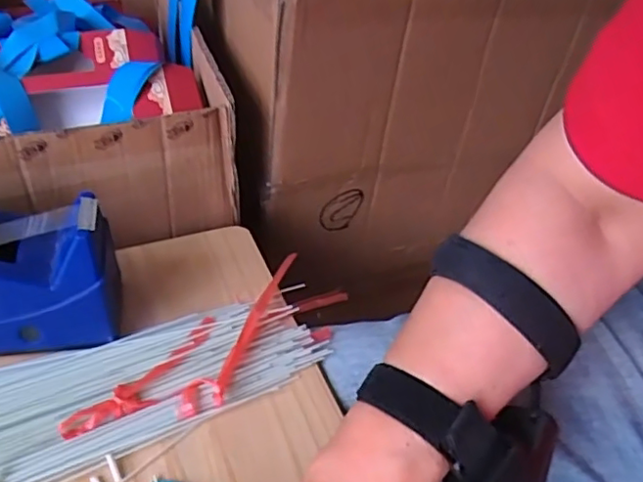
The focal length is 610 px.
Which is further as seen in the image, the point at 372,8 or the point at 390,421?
the point at 372,8

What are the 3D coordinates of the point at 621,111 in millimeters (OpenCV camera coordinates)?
(125, -55, 272)

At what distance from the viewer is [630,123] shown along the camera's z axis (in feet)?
0.889

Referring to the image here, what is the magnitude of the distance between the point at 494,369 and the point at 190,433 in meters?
0.192

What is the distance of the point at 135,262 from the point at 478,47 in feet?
1.141

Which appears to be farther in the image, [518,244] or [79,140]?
[79,140]

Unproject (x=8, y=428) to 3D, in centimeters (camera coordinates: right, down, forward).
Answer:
(-19.3, 11.5, 35.4)

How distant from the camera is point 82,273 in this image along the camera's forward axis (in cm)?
36.5

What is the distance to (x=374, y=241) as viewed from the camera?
26.07 inches

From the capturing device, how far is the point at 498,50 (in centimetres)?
55.5

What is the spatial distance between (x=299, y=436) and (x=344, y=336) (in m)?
0.085

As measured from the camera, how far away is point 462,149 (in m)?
0.621

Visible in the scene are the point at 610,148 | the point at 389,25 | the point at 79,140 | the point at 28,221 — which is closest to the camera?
the point at 610,148

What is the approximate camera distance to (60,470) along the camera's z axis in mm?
343

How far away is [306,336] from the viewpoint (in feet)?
1.435

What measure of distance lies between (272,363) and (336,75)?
23.8 cm

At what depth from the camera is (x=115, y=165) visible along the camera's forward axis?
450mm

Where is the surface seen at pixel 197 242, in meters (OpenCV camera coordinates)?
(-0.107, 0.002, 0.504)

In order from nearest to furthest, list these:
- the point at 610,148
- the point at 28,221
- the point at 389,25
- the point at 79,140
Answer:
the point at 610,148 < the point at 28,221 < the point at 79,140 < the point at 389,25

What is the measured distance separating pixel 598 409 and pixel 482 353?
0.542 ft

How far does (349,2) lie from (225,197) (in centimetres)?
18.4

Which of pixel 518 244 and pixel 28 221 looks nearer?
pixel 518 244

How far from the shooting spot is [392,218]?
0.648 meters
